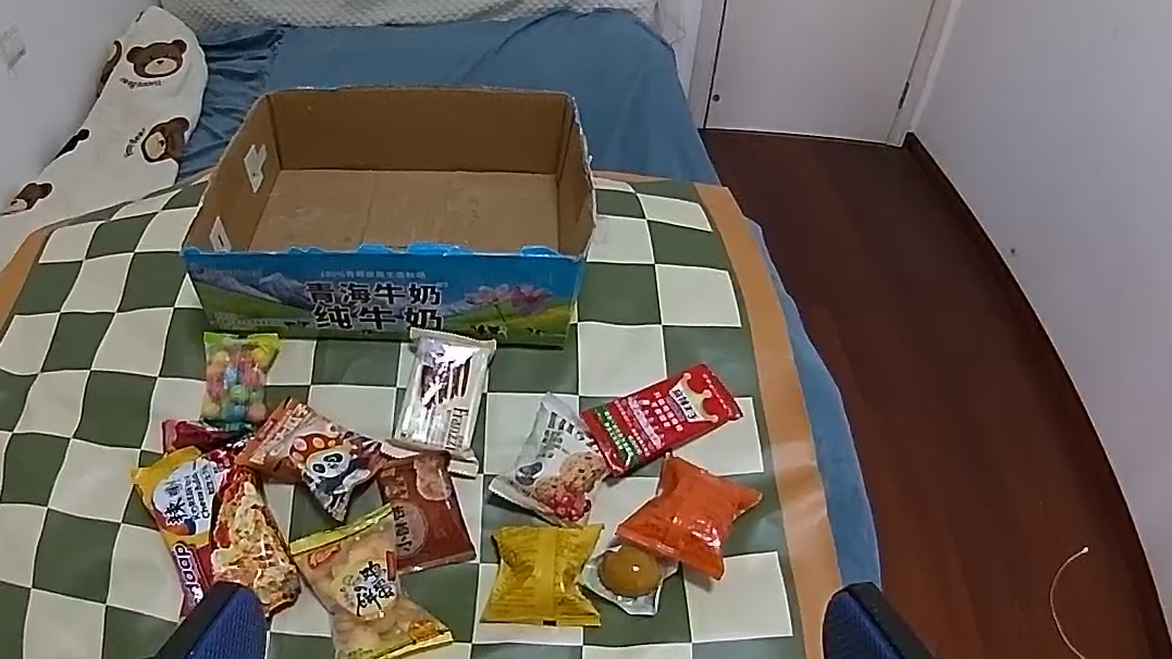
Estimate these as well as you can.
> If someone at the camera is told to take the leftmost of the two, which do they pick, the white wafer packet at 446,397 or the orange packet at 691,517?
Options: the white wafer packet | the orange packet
the white wafer packet
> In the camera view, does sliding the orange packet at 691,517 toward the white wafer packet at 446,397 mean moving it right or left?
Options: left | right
left
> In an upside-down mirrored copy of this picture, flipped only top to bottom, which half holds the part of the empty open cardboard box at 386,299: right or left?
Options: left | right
left
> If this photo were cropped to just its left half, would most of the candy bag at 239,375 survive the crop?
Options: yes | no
yes
